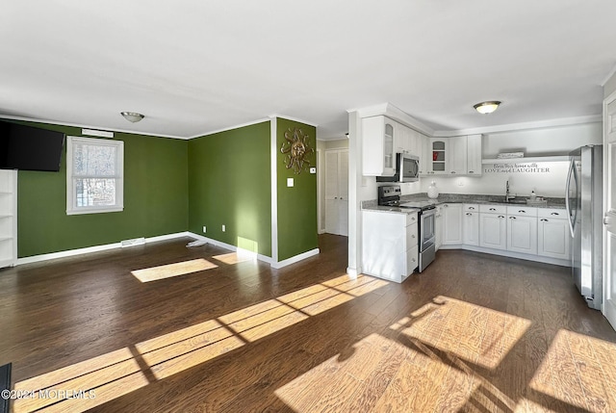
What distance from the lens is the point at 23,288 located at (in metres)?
3.61

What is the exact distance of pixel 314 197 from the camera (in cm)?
521

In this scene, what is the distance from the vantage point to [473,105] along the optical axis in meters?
3.76

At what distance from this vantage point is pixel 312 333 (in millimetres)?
2531

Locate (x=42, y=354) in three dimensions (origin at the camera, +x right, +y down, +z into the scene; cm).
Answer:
(-208, 116, 224)

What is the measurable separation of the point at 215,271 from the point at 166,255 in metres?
1.47

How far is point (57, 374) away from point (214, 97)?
117 inches

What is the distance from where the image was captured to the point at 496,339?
2.41 metres

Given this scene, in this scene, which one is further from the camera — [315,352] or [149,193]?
[149,193]

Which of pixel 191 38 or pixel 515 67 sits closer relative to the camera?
pixel 191 38

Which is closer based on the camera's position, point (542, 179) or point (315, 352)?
point (315, 352)

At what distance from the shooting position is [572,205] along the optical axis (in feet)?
11.3

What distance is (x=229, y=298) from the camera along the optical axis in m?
3.31

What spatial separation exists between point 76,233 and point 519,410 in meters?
6.54

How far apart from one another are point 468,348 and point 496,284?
1.76 metres

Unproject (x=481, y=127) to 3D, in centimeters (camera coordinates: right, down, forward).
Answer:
(319, -145, 523)

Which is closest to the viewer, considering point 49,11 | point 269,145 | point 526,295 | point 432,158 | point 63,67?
point 49,11

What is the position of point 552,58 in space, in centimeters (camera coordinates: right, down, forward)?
(205, -124, 239)

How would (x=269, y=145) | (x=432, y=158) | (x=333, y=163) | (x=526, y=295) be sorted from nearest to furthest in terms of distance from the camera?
1. (x=526, y=295)
2. (x=269, y=145)
3. (x=432, y=158)
4. (x=333, y=163)

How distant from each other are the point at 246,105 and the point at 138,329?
2.86m

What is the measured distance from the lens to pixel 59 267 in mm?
4469

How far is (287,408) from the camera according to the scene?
5.56 ft

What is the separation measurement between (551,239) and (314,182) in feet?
12.6
